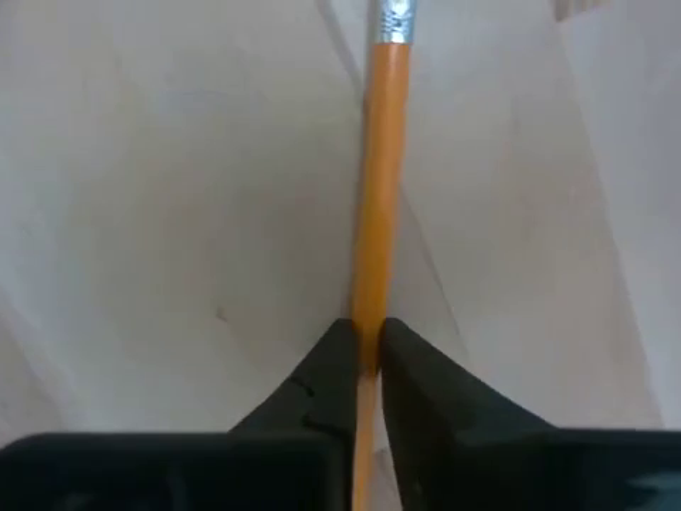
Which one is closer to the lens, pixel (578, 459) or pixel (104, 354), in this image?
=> Going with pixel (578, 459).
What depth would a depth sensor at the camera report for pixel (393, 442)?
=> Its depth is about 8.6 cm.
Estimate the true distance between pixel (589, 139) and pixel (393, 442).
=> It comes to 8.0 cm.
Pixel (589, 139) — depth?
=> About 10.7 cm from the camera.
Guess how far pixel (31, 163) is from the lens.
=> Approximately 9.1 cm.
